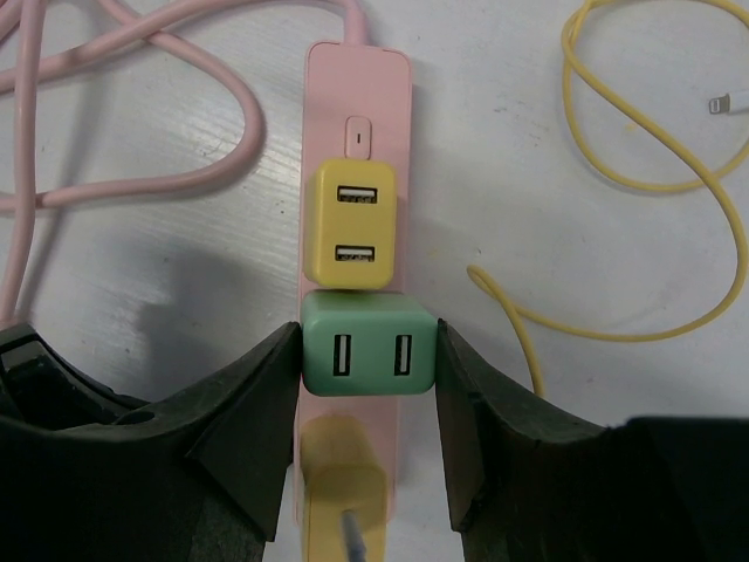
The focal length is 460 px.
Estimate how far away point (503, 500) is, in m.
0.061
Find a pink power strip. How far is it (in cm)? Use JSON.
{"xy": [355, 81], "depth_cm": 17.9}
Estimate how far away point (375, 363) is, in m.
0.132
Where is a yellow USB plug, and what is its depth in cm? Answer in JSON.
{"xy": [352, 196], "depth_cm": 14.5}
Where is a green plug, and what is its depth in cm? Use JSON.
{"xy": [370, 342], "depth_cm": 13.1}
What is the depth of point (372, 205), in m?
0.146
